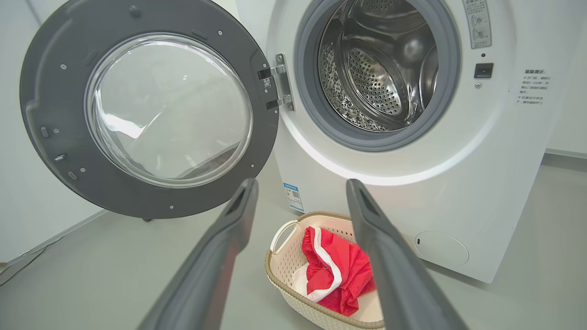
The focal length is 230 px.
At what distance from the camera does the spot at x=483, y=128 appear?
approximately 32.8 centimetres
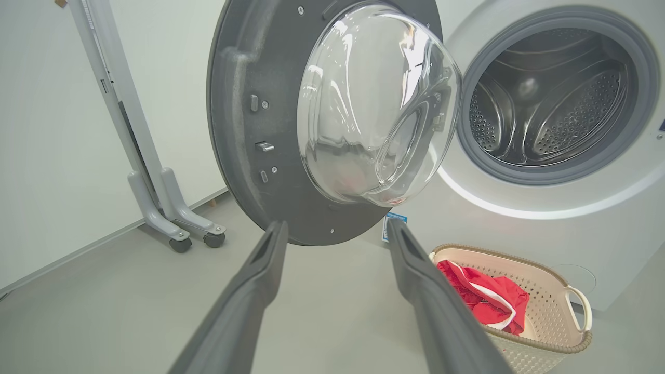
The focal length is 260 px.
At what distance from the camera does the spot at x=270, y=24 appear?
approximately 23.9 centimetres
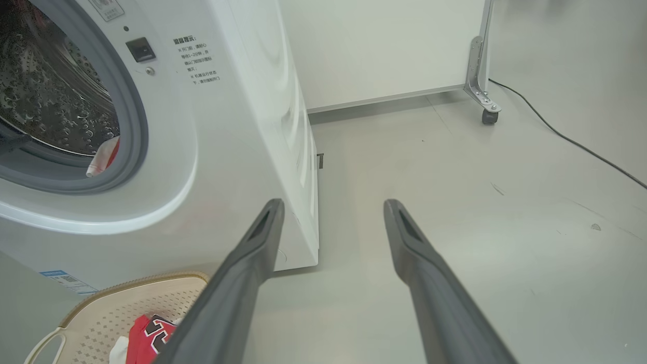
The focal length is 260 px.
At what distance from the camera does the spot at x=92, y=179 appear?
approximately 34.5 centimetres
